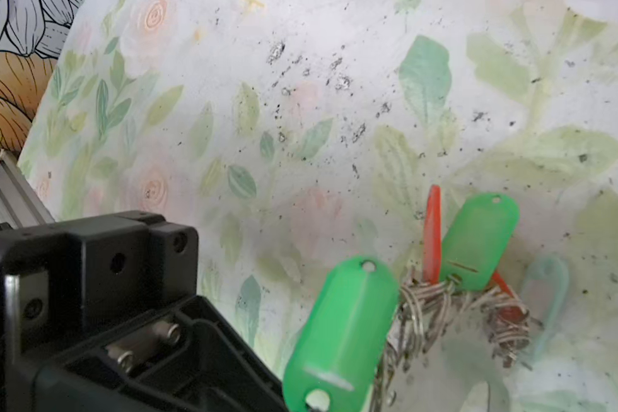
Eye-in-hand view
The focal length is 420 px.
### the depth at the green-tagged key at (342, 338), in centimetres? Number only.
11.5

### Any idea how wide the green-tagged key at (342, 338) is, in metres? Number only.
0.023

